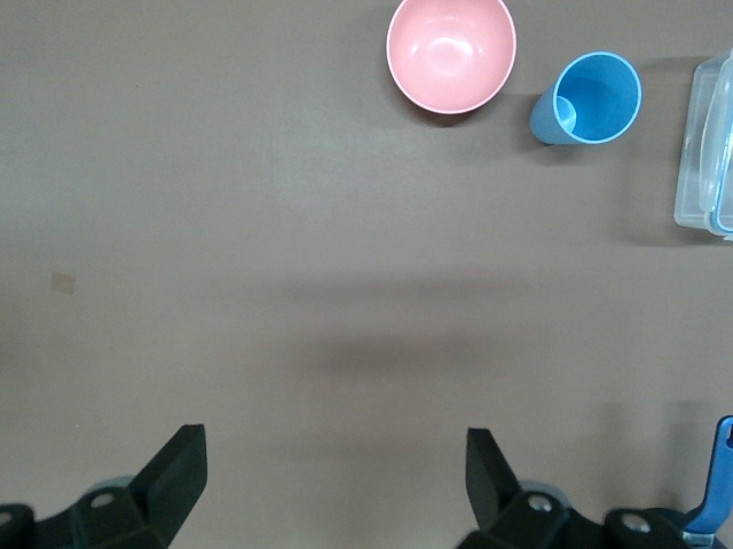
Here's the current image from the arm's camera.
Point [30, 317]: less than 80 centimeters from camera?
Yes
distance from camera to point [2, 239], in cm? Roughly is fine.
55 centimeters
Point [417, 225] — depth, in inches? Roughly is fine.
21 inches
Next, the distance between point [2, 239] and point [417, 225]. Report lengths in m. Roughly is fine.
0.52 meters
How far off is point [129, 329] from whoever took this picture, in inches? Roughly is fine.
22 inches
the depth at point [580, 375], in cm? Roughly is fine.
57 centimeters
